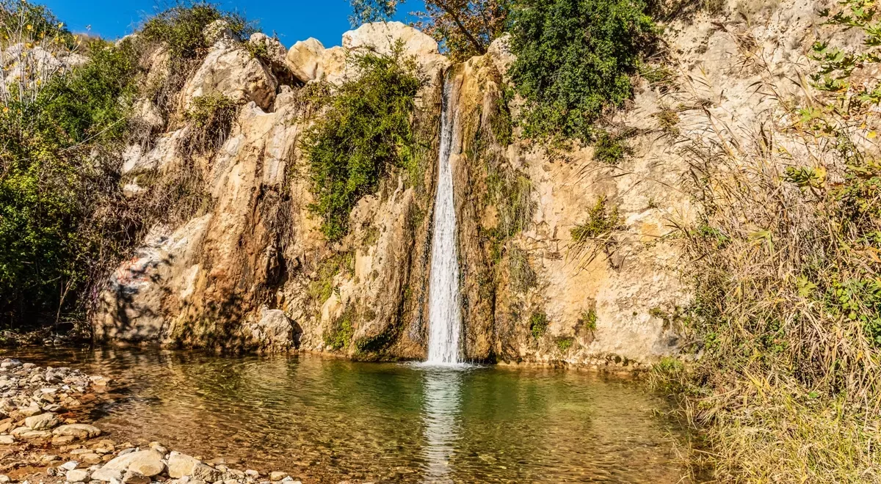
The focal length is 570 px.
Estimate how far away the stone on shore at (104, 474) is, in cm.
551.0
